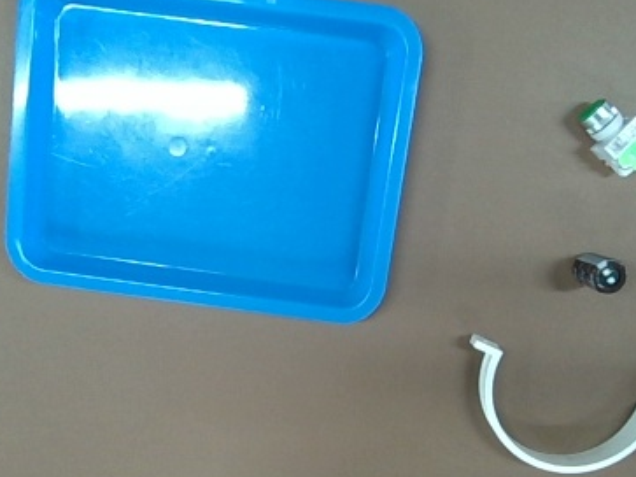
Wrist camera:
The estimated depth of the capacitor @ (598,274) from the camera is 22.4 inches.
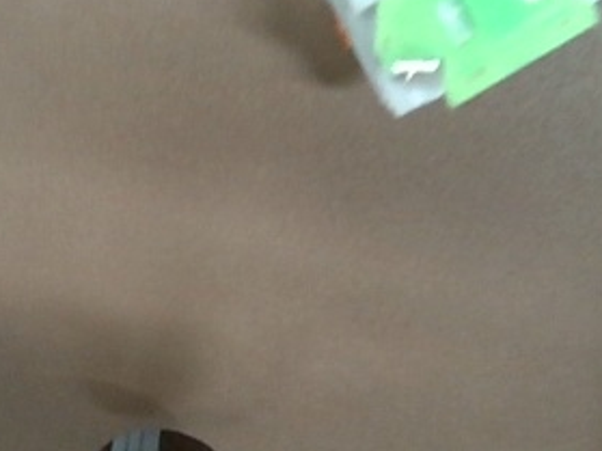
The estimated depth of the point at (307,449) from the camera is 7.1 inches.
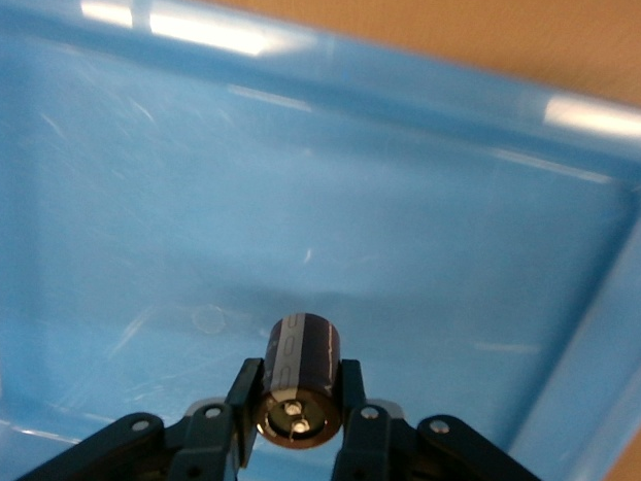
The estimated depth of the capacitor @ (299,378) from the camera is 5.1 inches.
